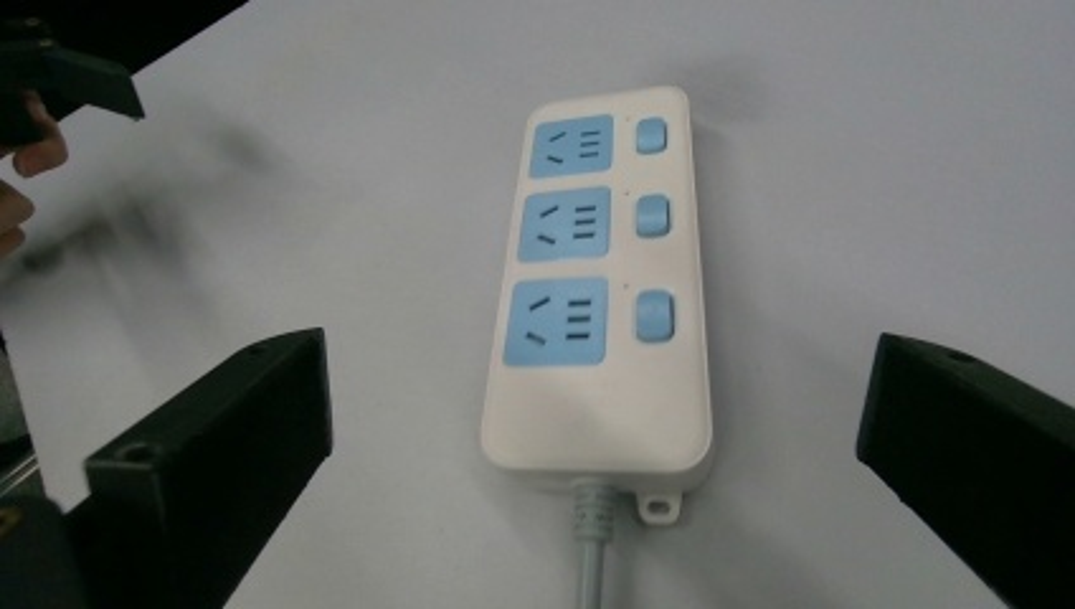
The power strip at (599, 419) has a width of sixty-eight millimetres.
The camera sees the power strip at (599, 419) at a depth of one hundred sixty-five millimetres.
From the lens, the switch at (655, 305) is about one hundred eighty millimetres away.
